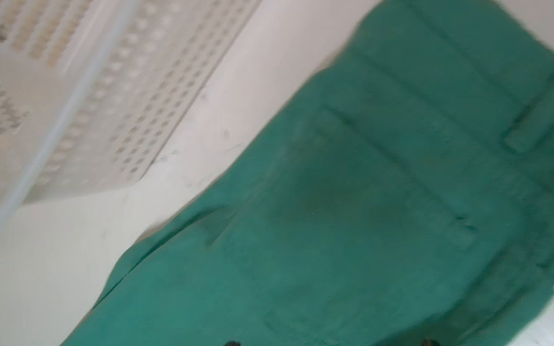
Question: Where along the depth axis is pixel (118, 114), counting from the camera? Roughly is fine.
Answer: 243 mm

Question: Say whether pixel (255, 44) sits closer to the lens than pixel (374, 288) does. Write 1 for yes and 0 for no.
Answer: 0

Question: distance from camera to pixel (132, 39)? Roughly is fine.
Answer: 210 mm

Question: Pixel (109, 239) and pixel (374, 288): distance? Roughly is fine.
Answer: 274 mm

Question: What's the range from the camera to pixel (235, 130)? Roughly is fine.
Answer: 267 mm

